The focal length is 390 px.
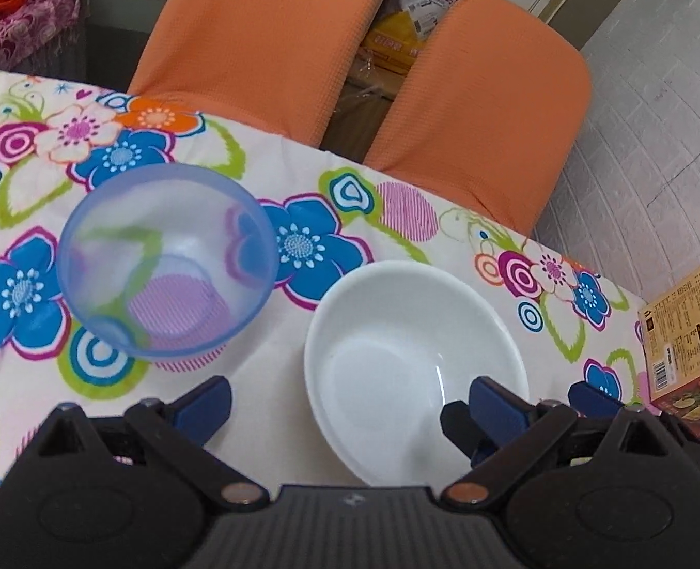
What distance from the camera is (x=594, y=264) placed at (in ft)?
2.252

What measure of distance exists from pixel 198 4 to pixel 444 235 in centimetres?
58.1

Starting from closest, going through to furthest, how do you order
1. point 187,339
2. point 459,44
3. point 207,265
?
point 187,339, point 207,265, point 459,44

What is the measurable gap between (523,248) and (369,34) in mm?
770

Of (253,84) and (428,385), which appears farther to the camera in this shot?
(253,84)

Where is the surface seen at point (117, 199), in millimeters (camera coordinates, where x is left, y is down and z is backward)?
(110, -40, -155)

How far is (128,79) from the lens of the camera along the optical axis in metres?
1.073

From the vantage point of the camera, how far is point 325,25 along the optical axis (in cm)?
50.6

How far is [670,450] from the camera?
0.060m

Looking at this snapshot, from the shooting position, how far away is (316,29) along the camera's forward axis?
51.0 cm

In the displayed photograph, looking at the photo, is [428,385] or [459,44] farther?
[459,44]

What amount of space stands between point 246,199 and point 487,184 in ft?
2.074

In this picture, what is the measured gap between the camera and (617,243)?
0.635 m

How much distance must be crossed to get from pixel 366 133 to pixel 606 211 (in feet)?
1.899

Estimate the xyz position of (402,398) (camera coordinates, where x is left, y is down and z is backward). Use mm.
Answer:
(-28, 61, -200)

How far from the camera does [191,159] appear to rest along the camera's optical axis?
22.9cm

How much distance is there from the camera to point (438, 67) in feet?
1.870
